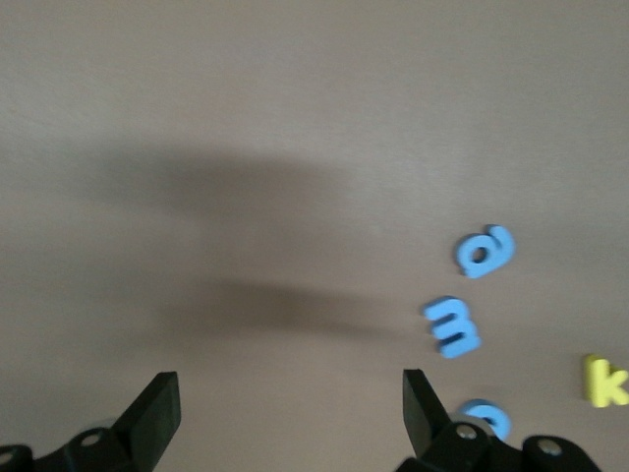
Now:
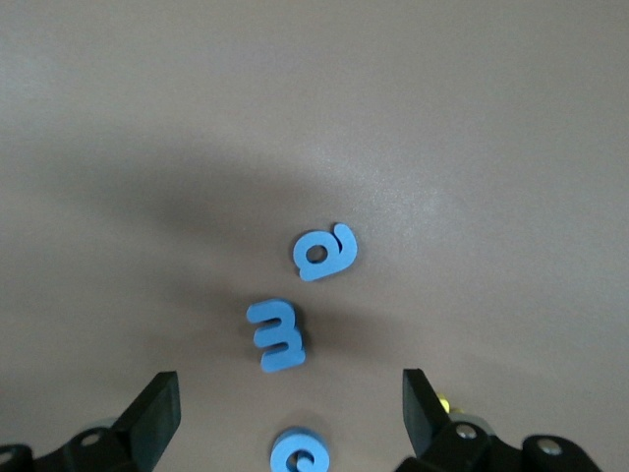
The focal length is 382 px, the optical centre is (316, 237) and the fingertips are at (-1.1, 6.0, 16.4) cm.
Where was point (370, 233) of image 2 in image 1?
[521, 230]
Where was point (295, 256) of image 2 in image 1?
[460, 258]
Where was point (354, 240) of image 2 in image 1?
[510, 238]
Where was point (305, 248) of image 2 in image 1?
[468, 251]
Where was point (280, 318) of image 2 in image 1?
[456, 313]
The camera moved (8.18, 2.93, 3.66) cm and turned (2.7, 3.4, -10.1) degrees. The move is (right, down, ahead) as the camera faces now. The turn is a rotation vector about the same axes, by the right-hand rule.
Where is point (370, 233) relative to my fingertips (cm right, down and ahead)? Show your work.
Match in image 1: (521, 230)
Lens distortion: small
With the camera's turn undone = (521, 230) rotated by (-2.7, -3.4, 10.1) degrees = (490, 281)
Shift in x = 490 − 370 = 120 px
Pixels from centre = 490 − 316 = 174 px
Depth = (focal length × move right − pixels from centre × move ahead) / shift = (382 × 8.18 − 174 × 3.66) / 120 = (3124.76 − 636.84) / 120 = 2487.92 / 120 = 20.7 cm
Right of the camera = (x − centre x) × depth / focal length = (370 − 316) × 20.7 / 382 = 2.9 cm
Down from the camera = (y − centre y) × depth / focal length = (233 − 237) × 20.7 / 382 = -0.2 cm
From the fingertips = (right, down, depth) − fingertips = (2.9, -0.2, 20.7) − (-1.1, 6.0, 16.4) = (4.0, -6.2, 4.3) cm
Between the fingers? no
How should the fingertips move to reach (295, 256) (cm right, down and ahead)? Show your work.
Match in image 1: (460, 258)
Lens distortion: small
With the camera's turn undone = (460, 258) rotated by (-2.7, -3.4, 10.1) degrees = (428, 298)
Shift in x = 428 − 295 = 133 px
Pixels from centre = 428 − 316 = 112 px
Depth = (focal length × move right − pixels from centre × move ahead) / shift = (382 × 8.18 − 112 × 3.66) / 133 = (3124.76 − 409.92) / 133 = 2714.84 / 133 = 20.4 cm
Right of the camera = (x − centre x) × depth / focal length = (295 − 316) × 20.4 / 382 = -1.1 cm
Down from the camera = (y − centre y) × depth / focal length = (256 − 237) × 20.4 / 382 = 1.0 cm
From the fingertips = (right, down, depth) − fingertips = (-1.1, 1.0, 20.4) − (-1.1, 6.0, 16.4) = (0.0, -5.0, 4.0) cm
Between the fingers? no
